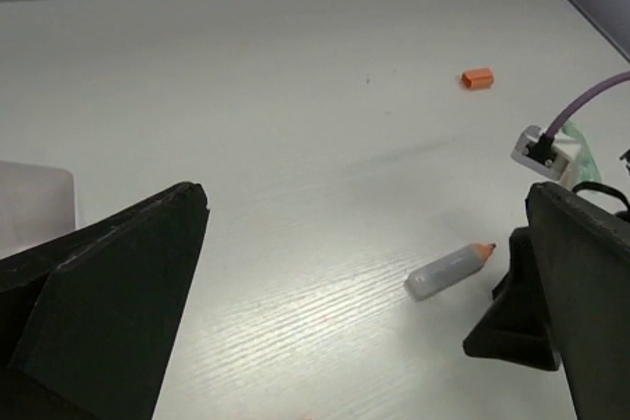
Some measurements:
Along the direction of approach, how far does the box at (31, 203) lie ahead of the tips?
Still 129 millimeters.
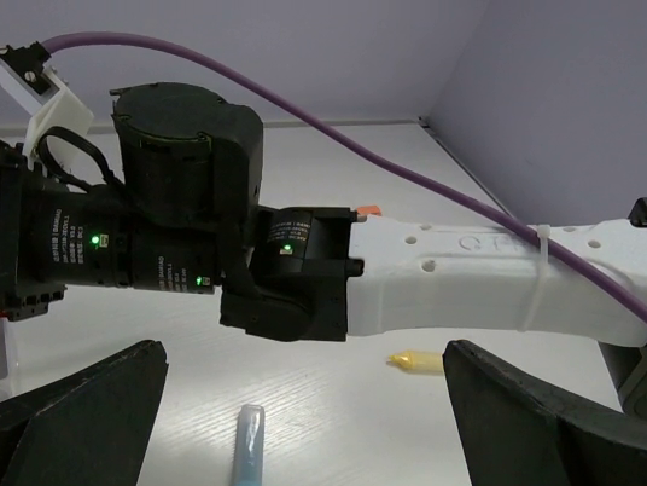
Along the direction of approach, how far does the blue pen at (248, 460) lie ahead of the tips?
Still 68 millimeters.
